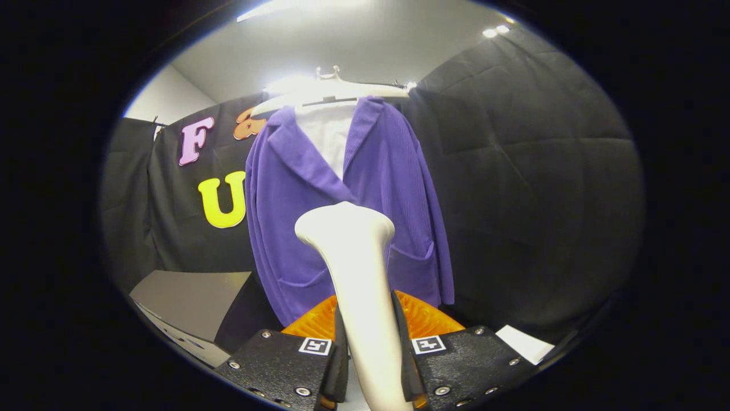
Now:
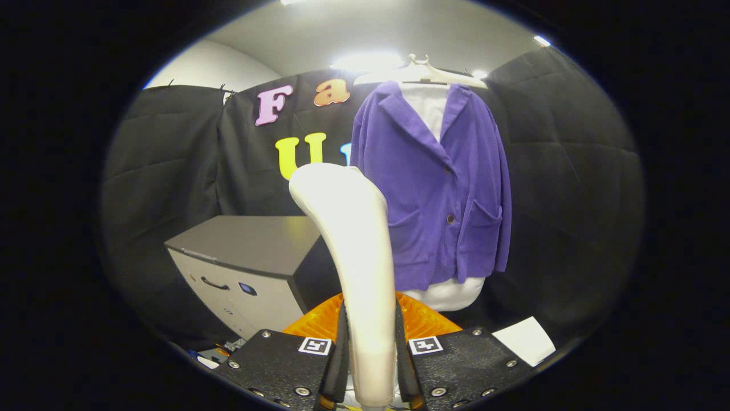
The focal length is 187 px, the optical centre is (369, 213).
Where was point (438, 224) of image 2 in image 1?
hidden
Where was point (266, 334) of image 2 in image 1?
on the gripper
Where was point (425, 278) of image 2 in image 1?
hidden
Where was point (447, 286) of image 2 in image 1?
hidden
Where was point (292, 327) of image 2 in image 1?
on the gripper
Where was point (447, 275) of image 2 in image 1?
hidden
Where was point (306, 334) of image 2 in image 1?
on the gripper
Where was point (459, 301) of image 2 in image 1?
hidden
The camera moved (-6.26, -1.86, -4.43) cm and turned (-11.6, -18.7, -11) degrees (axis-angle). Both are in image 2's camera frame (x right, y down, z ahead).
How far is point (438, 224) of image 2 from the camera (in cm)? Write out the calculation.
Match in image 1: hidden, so can't triangulate
Depth ≈ 38.1 cm
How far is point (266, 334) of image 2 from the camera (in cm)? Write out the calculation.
Match in image 1: it moves with the camera, so can't triangulate
Depth ≈ 6.1 cm
